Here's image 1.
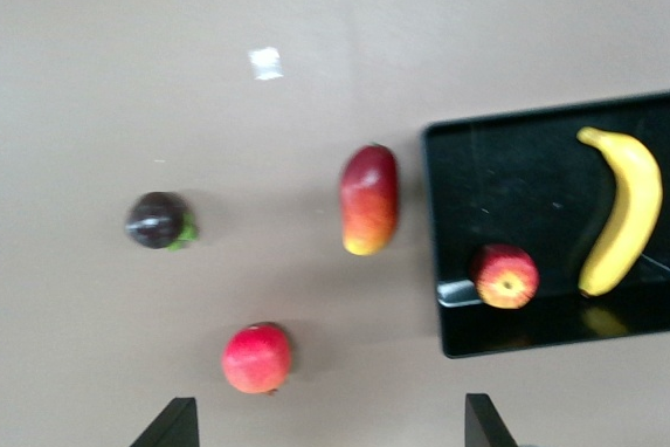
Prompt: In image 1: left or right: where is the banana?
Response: right

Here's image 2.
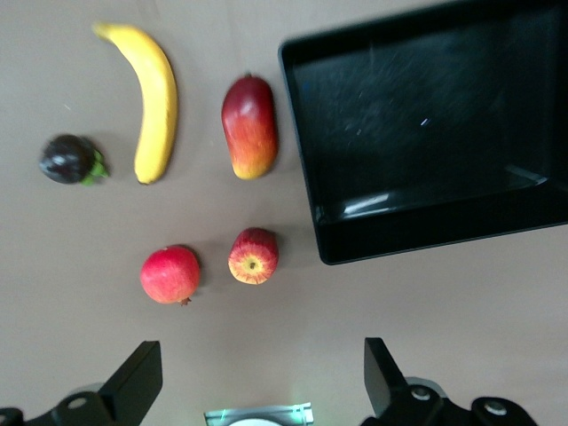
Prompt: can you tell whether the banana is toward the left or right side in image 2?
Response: left

